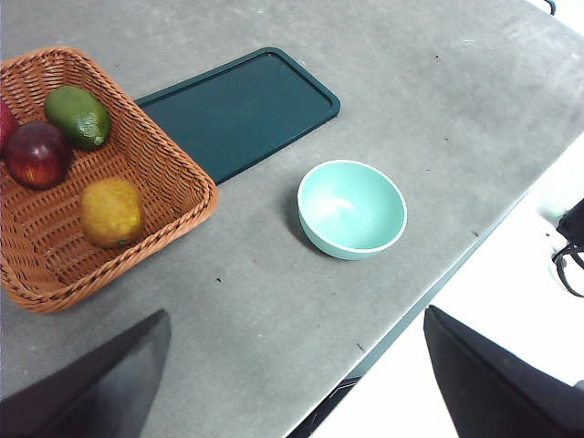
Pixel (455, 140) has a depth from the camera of 0.61 metres.
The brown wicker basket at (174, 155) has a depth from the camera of 0.42 metres.
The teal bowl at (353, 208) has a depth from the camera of 0.50 metres.
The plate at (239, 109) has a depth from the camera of 0.56 metres.
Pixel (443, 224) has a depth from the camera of 0.52 metres.
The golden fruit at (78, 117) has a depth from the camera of 0.43 metres.
